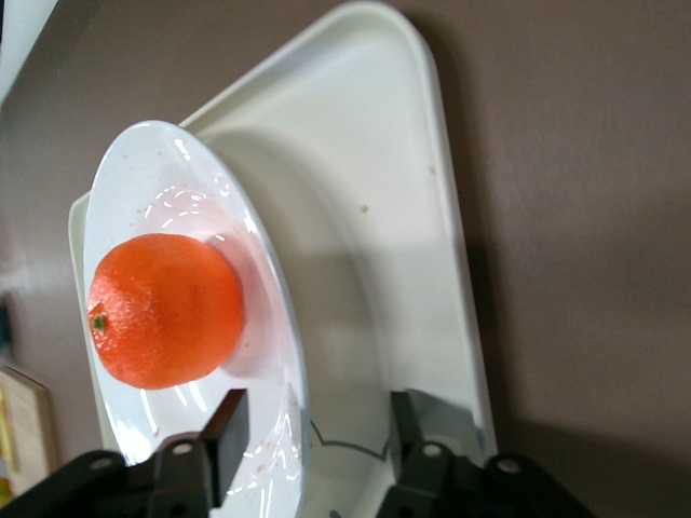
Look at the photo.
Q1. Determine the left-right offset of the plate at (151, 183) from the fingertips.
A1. 9.0 cm left

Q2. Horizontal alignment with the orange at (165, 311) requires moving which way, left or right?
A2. left

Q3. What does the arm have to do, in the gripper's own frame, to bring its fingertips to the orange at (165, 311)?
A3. 6.4 cm left, 3.8 cm up and 1.3 cm forward

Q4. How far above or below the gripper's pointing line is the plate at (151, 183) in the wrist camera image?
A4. 9.3 cm up

